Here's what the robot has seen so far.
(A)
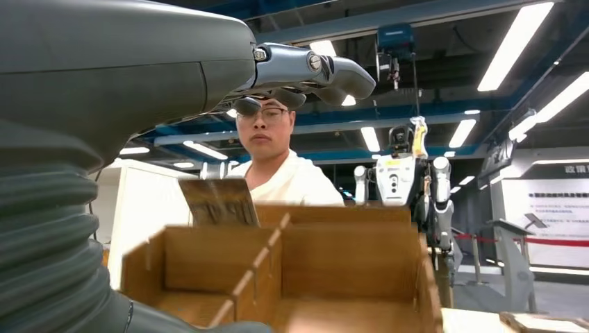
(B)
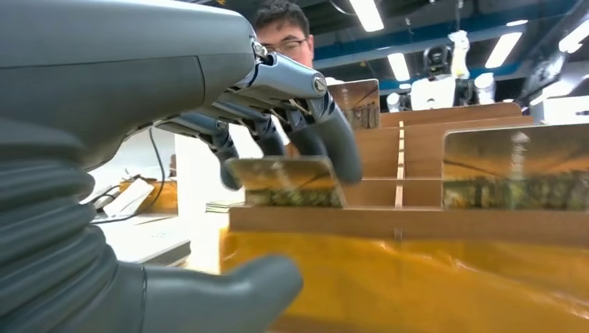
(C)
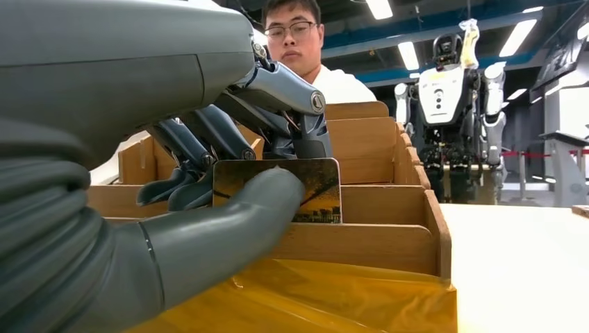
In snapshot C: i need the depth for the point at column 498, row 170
1.71 m
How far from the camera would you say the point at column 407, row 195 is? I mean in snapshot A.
1.83 m
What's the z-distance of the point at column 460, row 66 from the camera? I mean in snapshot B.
1.74 m
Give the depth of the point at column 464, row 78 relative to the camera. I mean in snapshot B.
1.73 m
